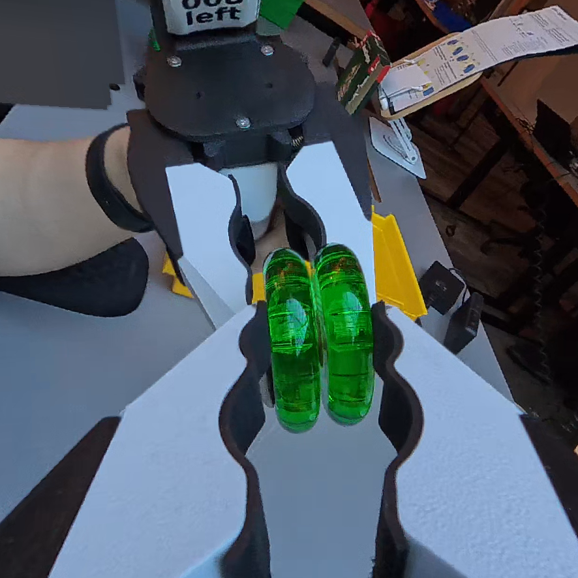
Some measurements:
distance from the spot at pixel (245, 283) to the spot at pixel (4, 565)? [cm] 14 cm
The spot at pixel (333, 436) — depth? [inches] 21 in
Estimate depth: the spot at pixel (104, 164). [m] 0.37 m
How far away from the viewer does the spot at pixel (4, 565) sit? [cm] 7 cm
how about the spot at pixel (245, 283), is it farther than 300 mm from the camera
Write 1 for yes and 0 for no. 0
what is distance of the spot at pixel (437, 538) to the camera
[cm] 7 cm
